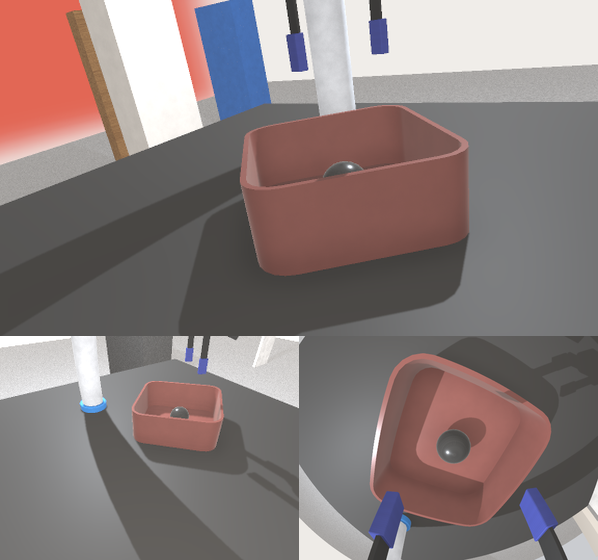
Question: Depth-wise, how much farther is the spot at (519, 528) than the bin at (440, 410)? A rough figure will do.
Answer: ~18 cm

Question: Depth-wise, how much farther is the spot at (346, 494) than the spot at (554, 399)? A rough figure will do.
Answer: ~11 cm

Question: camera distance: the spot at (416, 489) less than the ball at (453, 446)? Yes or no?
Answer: no

